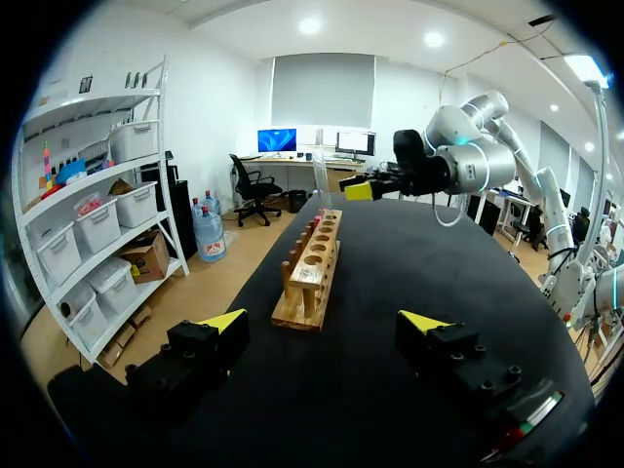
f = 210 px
The picture puts the point at (x=309, y=257) at a depth of 26 cm.
The picture puts the point at (x=181, y=142) at a depth of 161 cm.
The picture puts the point at (x=324, y=384) at a depth of 18 cm.
